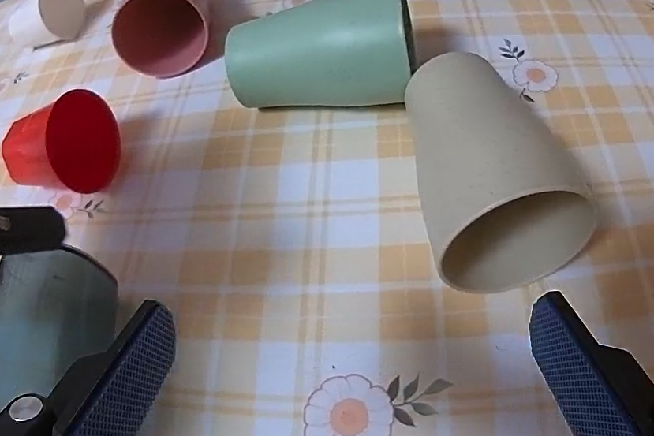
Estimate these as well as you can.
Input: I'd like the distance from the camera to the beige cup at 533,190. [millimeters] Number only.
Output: 165
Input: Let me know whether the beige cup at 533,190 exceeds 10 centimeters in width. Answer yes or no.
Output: No
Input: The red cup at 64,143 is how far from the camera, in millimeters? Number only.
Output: 259
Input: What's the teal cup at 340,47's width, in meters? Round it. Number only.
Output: 0.06
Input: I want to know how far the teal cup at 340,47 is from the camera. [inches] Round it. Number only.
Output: 10
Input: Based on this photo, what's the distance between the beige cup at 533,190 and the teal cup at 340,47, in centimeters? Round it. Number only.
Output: 13
